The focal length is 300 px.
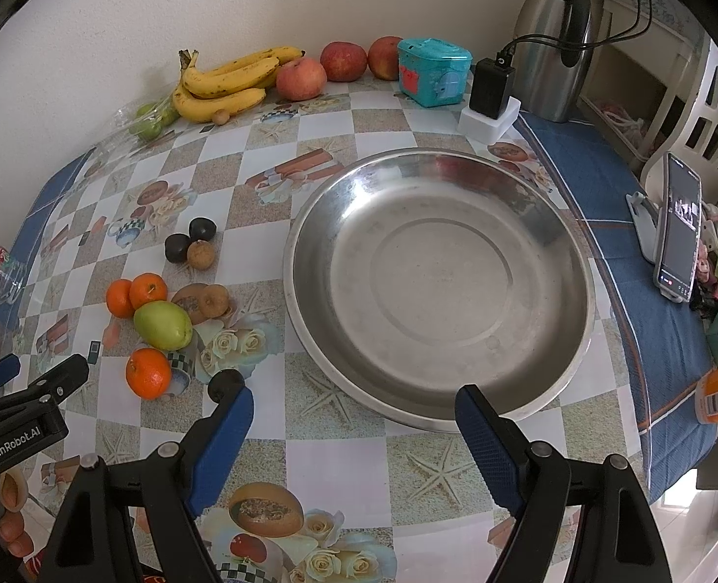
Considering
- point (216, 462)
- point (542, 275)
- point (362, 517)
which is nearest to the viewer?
point (216, 462)

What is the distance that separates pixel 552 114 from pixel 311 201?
0.411 metres

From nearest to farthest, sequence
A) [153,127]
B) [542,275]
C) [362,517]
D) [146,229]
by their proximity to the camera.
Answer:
[362,517], [542,275], [146,229], [153,127]

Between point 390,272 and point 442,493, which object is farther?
point 390,272

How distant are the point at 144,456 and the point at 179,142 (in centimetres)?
41.2

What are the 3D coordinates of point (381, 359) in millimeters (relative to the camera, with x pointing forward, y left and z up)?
(199, -15, -46)

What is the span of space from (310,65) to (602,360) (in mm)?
473

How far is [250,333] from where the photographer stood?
0.704 ft

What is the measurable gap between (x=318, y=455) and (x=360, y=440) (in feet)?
0.095

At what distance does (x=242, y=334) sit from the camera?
0.215 meters

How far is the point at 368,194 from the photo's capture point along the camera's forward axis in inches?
9.99

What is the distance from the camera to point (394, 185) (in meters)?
0.259

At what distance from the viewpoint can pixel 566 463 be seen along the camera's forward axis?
0.058 metres

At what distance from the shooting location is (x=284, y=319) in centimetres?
21.8

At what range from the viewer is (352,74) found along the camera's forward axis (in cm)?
37.4

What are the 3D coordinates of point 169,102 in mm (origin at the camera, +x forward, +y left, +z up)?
(351, 308, 321)

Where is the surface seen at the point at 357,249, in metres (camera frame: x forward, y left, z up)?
(0.240, 0.001, 0.034)

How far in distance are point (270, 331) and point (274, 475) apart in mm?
104

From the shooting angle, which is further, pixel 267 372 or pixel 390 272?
pixel 390 272

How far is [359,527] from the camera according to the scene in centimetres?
14.5

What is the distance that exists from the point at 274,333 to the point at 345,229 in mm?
102

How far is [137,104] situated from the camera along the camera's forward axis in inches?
15.49

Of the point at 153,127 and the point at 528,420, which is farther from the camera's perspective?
the point at 153,127
